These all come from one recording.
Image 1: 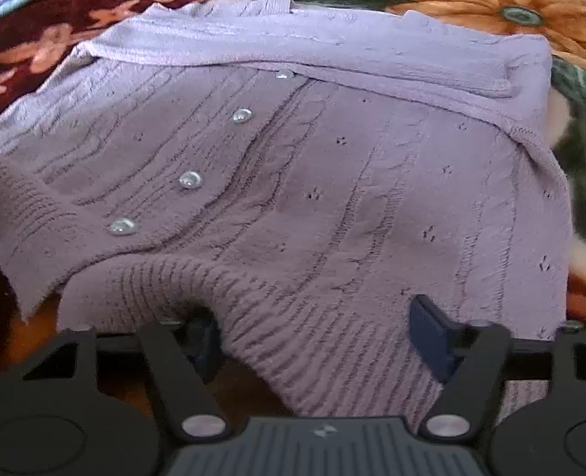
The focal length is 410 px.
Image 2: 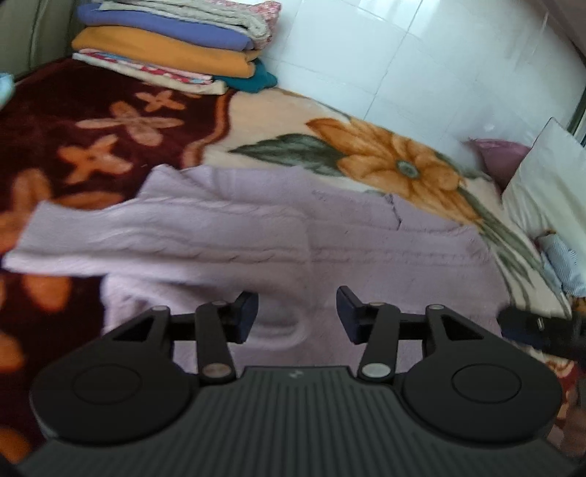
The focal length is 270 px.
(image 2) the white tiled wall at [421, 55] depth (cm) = 68
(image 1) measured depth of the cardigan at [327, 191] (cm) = 23
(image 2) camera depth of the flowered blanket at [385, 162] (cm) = 59
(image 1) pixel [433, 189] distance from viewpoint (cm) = 23
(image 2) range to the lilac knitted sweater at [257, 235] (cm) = 23
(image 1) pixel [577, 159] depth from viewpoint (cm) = 24
